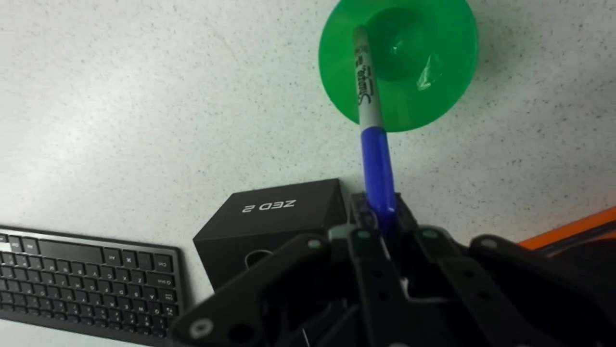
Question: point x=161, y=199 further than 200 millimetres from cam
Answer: Yes

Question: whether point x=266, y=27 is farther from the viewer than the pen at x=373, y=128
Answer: Yes

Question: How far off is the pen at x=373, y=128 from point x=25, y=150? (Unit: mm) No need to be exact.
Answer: Looks like 371 millimetres.

